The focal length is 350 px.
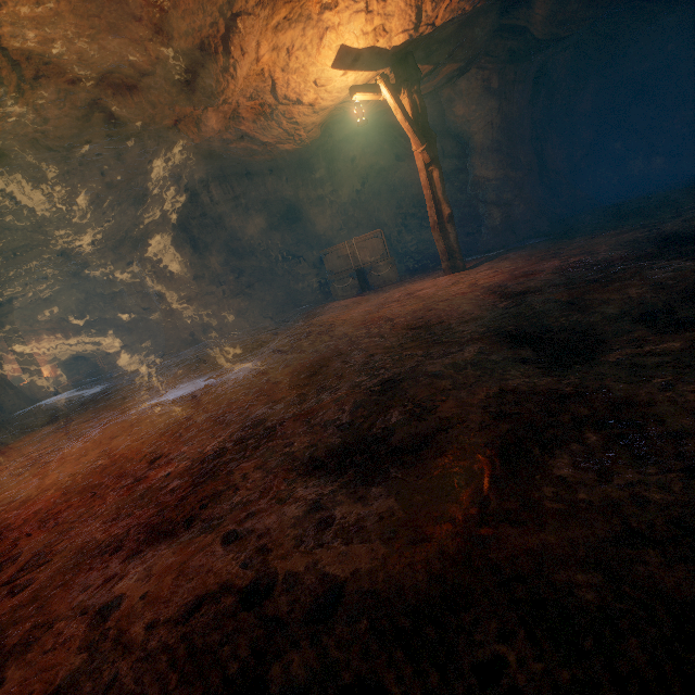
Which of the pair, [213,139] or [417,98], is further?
[213,139]

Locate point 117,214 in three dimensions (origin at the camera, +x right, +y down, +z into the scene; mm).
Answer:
(-7482, -4334, 11320)

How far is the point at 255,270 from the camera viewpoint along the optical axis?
14.3m

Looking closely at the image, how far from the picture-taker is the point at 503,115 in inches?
397

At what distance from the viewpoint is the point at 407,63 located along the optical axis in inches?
285

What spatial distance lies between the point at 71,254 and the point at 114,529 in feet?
47.3

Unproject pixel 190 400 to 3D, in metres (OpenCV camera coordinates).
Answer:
(-1.93, 0.65, 4.28)

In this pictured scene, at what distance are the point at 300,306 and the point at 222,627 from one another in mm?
12769

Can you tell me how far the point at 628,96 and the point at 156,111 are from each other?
54.7ft

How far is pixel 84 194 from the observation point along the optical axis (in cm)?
992

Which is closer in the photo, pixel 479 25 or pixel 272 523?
pixel 272 523

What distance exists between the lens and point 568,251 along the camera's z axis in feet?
20.4

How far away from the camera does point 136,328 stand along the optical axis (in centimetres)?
1675

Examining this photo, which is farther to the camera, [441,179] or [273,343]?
[441,179]

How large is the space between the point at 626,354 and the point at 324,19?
7.09 m

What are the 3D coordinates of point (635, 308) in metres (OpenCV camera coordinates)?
(2.13, -0.29, 2.57)

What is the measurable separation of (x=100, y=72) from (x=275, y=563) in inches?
296

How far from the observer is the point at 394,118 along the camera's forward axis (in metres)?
11.4

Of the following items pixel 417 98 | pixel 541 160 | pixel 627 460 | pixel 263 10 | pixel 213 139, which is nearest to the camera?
pixel 627 460

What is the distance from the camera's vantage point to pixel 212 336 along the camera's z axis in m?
12.6

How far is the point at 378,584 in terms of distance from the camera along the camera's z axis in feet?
3.46

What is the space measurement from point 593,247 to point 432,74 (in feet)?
20.5

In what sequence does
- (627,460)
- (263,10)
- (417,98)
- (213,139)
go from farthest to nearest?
(213,139), (417,98), (263,10), (627,460)
